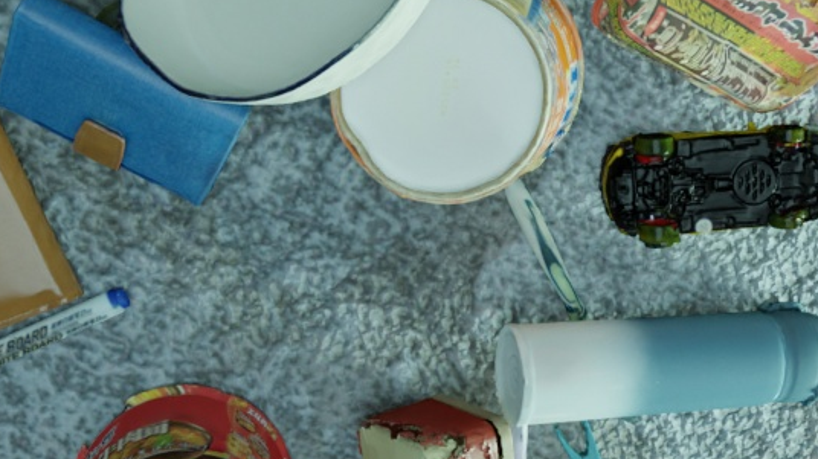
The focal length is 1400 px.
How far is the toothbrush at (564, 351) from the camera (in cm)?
90.7
